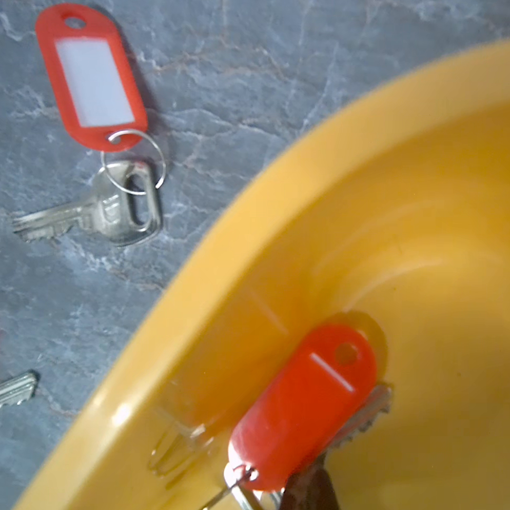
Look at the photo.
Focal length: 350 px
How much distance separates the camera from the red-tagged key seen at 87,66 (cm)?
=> 10.5 centimetres from the camera.
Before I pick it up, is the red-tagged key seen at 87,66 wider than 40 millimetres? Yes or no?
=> No.
